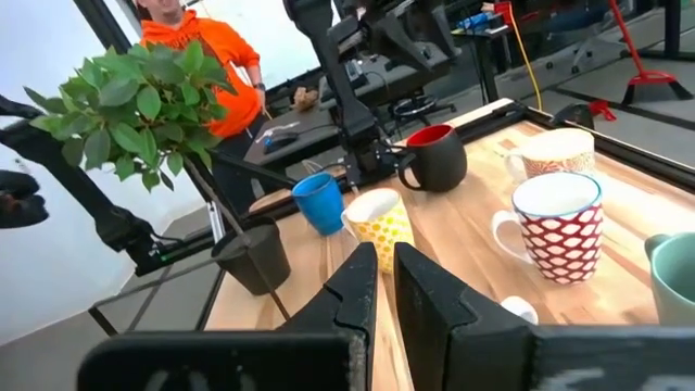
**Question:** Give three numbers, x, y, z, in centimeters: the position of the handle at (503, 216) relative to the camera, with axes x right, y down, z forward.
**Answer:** 16.6, 2.3, 39.5

